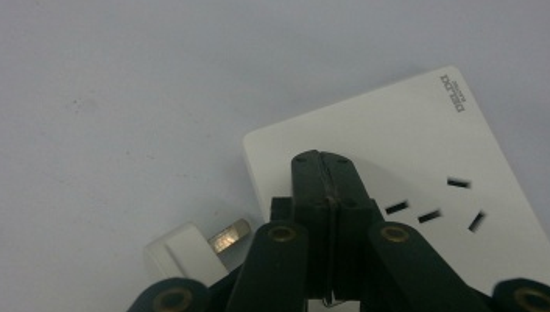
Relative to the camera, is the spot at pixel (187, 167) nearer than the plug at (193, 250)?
No
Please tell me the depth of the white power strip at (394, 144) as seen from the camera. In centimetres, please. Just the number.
11.5
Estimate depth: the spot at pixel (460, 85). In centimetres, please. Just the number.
11.9
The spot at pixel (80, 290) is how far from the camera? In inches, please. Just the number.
5.1
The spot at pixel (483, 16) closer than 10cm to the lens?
No
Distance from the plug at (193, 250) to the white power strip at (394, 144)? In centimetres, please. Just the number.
7.4
